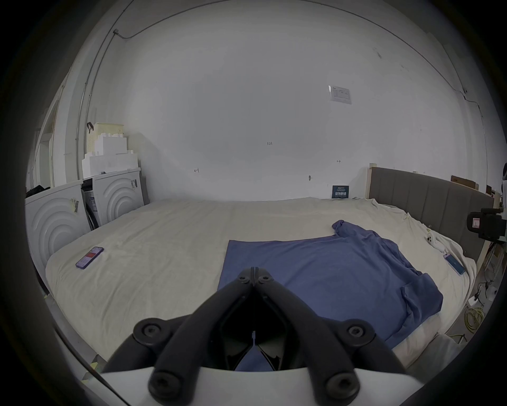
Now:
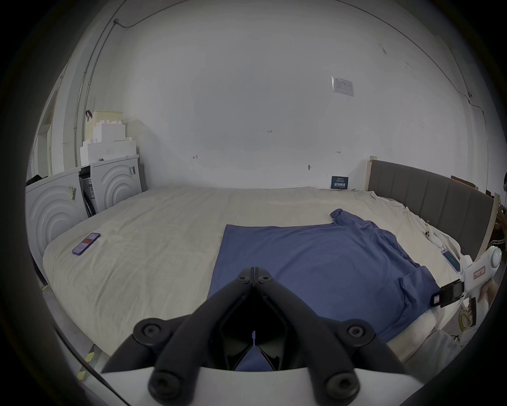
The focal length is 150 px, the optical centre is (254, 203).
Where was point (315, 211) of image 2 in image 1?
[316, 223]
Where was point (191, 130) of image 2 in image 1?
[192, 143]
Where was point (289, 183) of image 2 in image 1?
[290, 194]
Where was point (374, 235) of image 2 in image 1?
[375, 245]
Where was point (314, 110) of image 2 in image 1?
[313, 120]
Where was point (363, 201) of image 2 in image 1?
[364, 210]
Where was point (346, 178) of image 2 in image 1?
[347, 187]
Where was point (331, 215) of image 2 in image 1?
[333, 226]
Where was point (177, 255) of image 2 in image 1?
[182, 272]
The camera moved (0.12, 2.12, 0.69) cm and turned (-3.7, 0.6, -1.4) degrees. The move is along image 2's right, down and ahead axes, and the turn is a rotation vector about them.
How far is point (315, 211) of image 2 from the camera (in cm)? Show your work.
In image 1: (316, 223)
Lens distortion: small
Corrected for the turn = (316, 223) rotated by (3.7, -0.6, 1.4) degrees = (313, 215)
Parallax in y = 215 - 211 = 4 px, too small to triangulate
Depth ≈ 70.9 cm
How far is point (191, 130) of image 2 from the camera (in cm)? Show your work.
In image 1: (192, 143)
Lens distortion: too large to triangulate
Depth ≈ 112.1 cm
